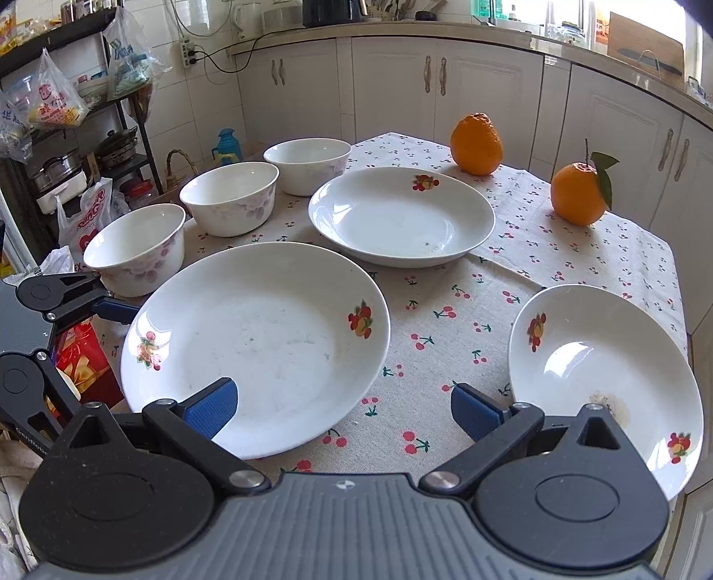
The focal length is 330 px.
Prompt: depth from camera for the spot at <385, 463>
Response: Roughly 17.0 centimeters

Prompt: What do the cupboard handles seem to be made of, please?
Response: They seem to be made of metal.

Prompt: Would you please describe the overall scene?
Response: This is a kitchen with a table covered by a cherry-patterned cloth, holding white plates, bowls and two orange citrus fruits. Pale cupboards and a countertop run along the back, and a dark shelf with pots and plastic bags stands on the left. A dark gripper with blue pads reaches in from the bottom of the view.

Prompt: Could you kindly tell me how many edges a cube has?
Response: Twelve edges

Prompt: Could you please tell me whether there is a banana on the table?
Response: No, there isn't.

